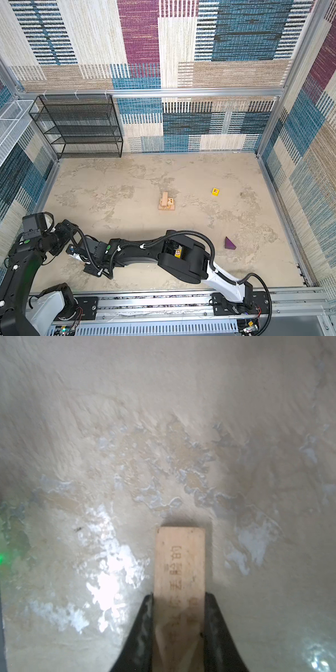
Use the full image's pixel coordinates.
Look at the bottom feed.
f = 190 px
Please determine how far apart point 196,519 and the mottled beige table at 320,423 are.
(A) 5.6cm
(B) 9.4cm
Answer: B
Need depth of the mottled beige table at 320,423 from the camera.
(A) 6.3cm
(B) 11.1cm
(C) 19.5cm
Answer: B
Estimate the distance from the camera to point 30,394.
(A) 24.5cm
(B) 12.6cm
Answer: B
does the camera sit more than 30cm from point 197,497
(A) Yes
(B) No
Answer: B
What's the depth of point 88,362 in this frame?
(A) 12.6cm
(B) 7.6cm
Answer: A
In this picture, how far from the camera is point 309,474?
(A) 17.1cm
(B) 6.8cm
(C) 10.8cm
(D) 4.3cm
Answer: C
Let me know the depth of point 149,538.
(A) 18.4cm
(B) 31.0cm
(C) 10.9cm
Answer: C
distance from camera to point 323,553?
(A) 21.1cm
(B) 10.2cm
Answer: B
